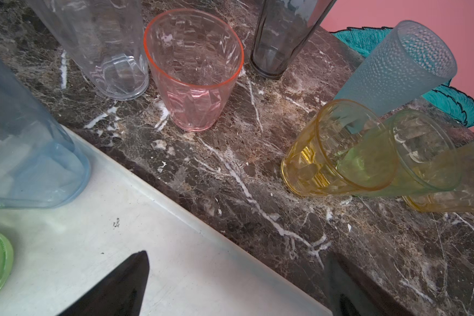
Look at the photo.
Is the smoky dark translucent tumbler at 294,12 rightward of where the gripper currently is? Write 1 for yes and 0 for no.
1
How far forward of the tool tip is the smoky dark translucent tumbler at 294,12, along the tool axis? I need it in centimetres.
19cm
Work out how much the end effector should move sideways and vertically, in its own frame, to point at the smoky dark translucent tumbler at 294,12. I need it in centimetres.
7cm to the right / 13cm up
